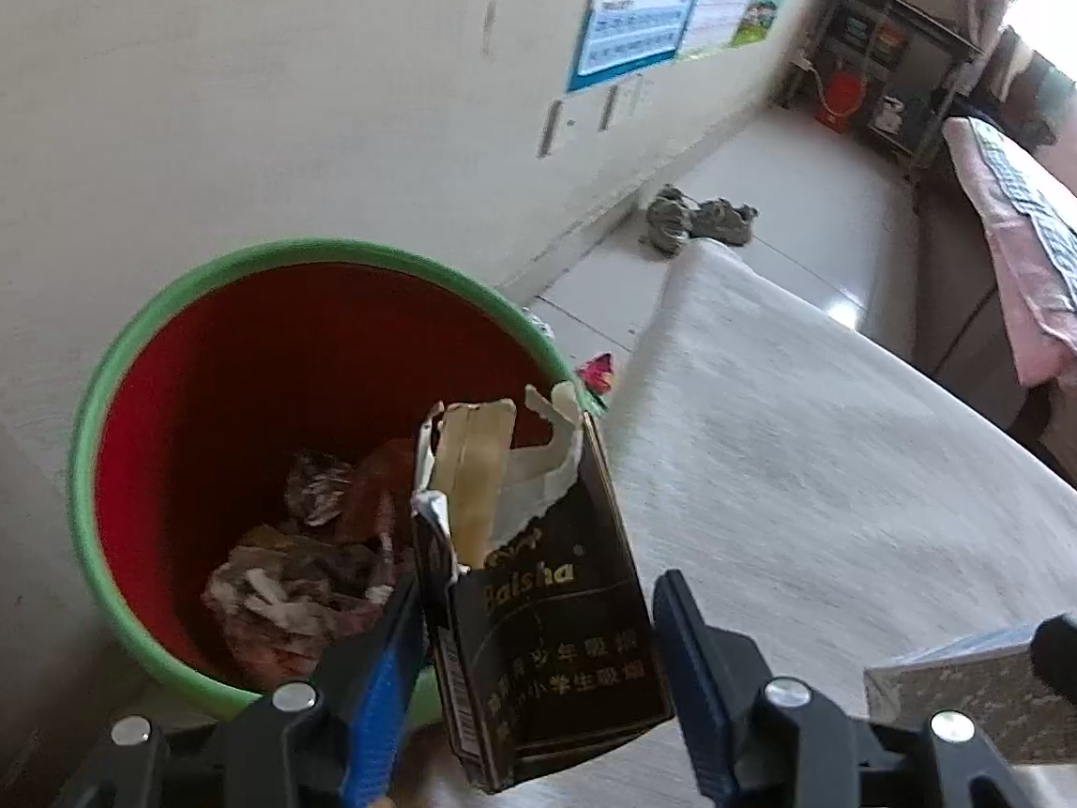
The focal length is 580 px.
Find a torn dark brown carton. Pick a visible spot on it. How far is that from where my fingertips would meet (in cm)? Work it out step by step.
Where the fingertips would meet: pixel (543, 592), depth ~ 13.1 cm
Torn dark brown carton: pixel (538, 628), depth ~ 12.0 cm
Ahead = object depth - fingertip depth = 12.0 - 13.1 = -1.1 cm
Right of the fingertips ~ -0.1 cm
Down from the fingertips ~ 0.5 cm
Total distance = sqrt(ahead**2 + right**2 + down**2) = sqrt((-1.1)**2 + (-0.1)**2 + 0.5**2) = 1.2 cm
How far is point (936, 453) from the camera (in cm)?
33.8
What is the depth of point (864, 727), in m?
0.07
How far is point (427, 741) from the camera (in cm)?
19.3
